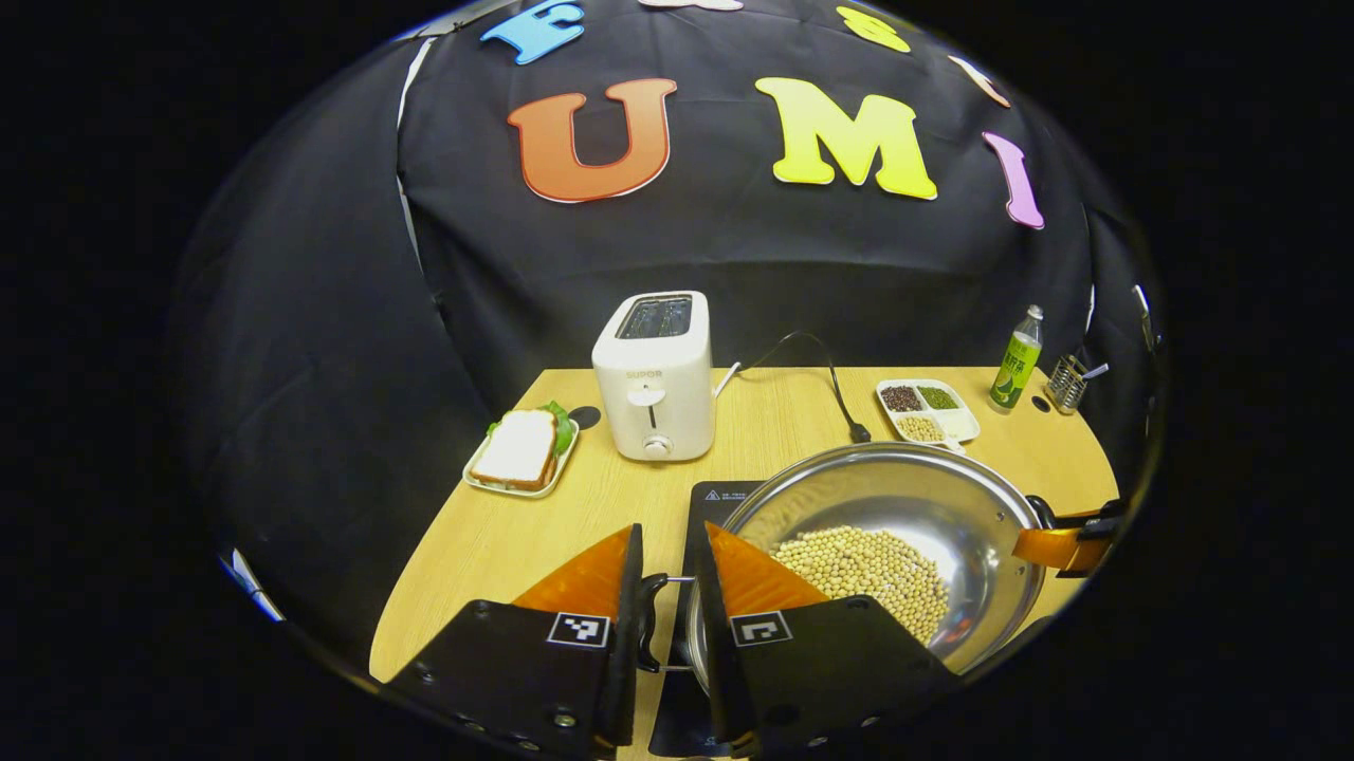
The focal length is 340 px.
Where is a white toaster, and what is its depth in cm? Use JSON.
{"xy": [655, 375], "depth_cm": 31.9}
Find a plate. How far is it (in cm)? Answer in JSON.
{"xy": [527, 494], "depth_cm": 32.9}
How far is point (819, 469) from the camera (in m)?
0.20
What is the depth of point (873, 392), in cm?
46.7
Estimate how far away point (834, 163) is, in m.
0.42
